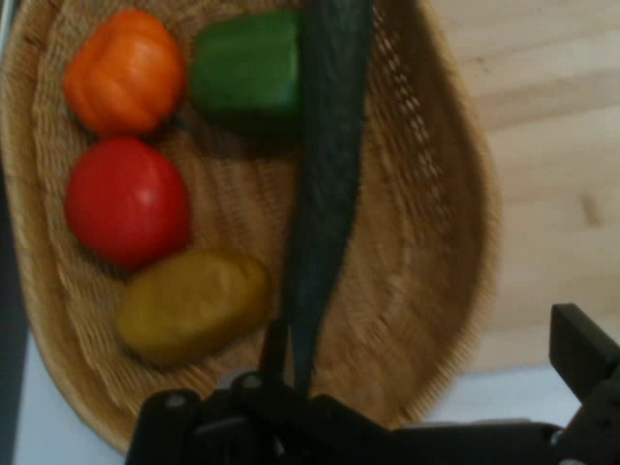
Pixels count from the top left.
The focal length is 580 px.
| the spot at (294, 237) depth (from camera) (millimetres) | 331 |
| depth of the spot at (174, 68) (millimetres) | 363 |
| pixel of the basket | (455, 242) |
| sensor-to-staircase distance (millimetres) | Staircase not visible |
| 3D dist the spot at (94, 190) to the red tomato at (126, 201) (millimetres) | 20 |
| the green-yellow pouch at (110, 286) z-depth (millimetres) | Not in frame |
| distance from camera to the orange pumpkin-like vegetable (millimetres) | 346 |
